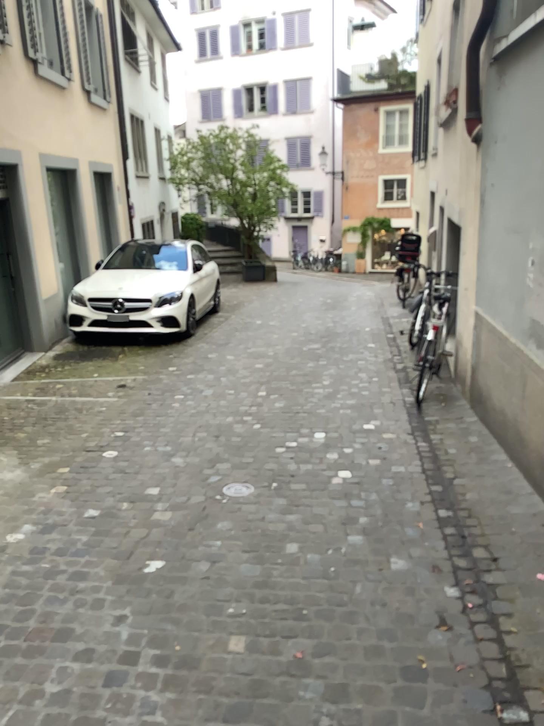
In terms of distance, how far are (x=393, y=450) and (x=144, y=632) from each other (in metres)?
2.28

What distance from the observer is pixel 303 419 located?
4.85 meters

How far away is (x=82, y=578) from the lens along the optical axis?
8.82 feet

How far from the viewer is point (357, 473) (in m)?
3.77

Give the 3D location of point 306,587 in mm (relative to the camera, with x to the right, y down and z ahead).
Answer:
(154, 1017, 2592)

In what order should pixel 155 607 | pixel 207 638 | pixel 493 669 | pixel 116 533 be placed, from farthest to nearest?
pixel 116 533, pixel 155 607, pixel 207 638, pixel 493 669

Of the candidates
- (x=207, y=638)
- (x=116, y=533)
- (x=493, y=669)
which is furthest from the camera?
(x=116, y=533)

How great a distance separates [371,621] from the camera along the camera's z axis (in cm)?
236

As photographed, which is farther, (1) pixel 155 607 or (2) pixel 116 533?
(2) pixel 116 533

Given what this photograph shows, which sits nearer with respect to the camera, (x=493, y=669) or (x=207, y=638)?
(x=493, y=669)

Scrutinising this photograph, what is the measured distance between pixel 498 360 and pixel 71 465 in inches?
120

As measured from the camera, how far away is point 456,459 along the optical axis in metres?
3.89

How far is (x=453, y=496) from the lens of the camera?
133 inches

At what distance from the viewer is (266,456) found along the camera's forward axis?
4098 millimetres

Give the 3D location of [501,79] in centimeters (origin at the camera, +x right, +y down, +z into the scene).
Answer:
(152, -182, 390)

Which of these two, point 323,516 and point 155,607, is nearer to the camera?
point 155,607

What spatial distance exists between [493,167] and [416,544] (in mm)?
2727

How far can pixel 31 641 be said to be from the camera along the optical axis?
89.8 inches

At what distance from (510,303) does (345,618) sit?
8.16 ft

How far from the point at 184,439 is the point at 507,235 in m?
2.72

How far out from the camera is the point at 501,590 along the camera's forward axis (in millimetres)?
2520

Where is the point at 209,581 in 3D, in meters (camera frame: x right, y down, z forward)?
(-0.27, 1.01, 2.65)

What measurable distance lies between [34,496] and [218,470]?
3.71 ft
